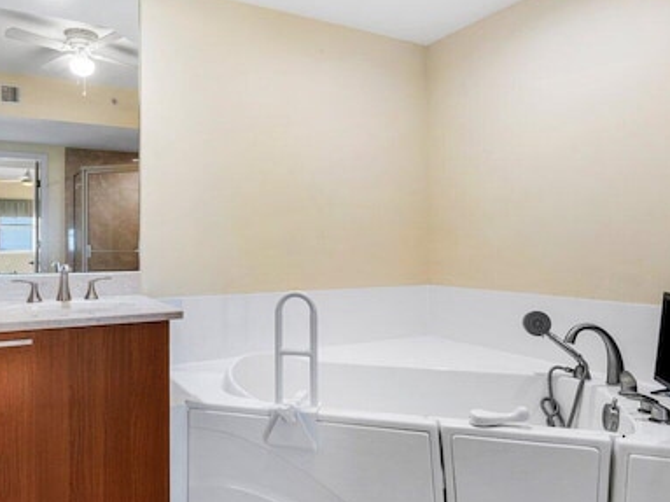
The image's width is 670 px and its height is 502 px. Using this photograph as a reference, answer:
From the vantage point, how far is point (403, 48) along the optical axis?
3314mm

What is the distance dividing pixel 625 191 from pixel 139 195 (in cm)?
215

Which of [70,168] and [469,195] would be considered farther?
[469,195]

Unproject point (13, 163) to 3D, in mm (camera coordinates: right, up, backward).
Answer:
(-1386, 376, -2200)

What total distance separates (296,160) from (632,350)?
5.92ft

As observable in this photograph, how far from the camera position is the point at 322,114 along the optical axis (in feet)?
9.87

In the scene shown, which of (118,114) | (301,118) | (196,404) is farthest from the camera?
(301,118)

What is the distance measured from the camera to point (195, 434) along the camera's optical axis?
1989mm

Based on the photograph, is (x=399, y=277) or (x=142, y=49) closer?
(x=142, y=49)

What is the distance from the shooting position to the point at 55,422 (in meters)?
1.70

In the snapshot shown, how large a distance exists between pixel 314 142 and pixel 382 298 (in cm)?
98

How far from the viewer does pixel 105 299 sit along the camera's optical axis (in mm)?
2288

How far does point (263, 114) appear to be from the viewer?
9.21 feet

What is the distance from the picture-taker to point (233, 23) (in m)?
2.72

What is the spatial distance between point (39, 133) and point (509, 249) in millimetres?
2358

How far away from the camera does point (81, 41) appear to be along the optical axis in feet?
7.74

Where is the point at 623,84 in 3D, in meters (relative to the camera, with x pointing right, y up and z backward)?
(1.22, 0.70, -2.44)

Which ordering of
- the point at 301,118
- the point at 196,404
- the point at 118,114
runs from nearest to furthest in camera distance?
the point at 196,404 < the point at 118,114 < the point at 301,118

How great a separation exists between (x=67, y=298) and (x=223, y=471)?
980 millimetres

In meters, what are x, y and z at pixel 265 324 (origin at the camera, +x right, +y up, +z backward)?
(-0.37, -0.38, -2.76)

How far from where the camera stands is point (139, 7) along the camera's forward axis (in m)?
2.47

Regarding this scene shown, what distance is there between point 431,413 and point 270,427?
959 millimetres
